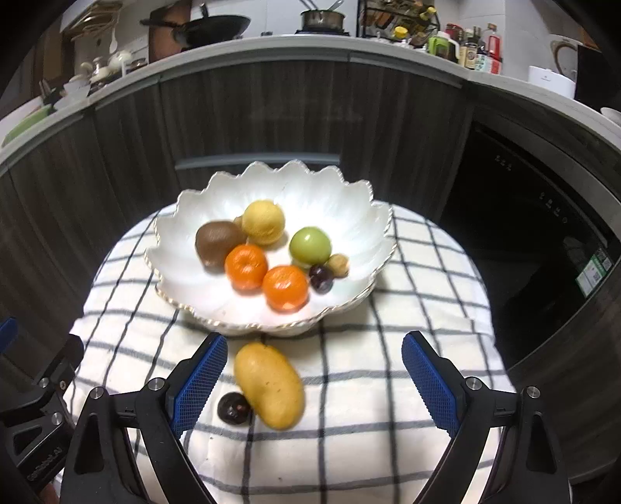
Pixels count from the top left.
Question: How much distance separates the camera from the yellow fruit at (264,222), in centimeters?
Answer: Approximately 27 cm.

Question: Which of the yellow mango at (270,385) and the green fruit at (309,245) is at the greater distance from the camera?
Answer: The green fruit sits farther back.

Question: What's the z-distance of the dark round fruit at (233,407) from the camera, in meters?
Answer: Around 0.16 m.

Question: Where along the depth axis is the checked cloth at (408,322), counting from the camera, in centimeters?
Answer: Close to 24 cm.

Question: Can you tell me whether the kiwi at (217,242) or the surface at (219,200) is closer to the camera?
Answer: That's the kiwi at (217,242).

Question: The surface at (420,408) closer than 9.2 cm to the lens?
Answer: nope

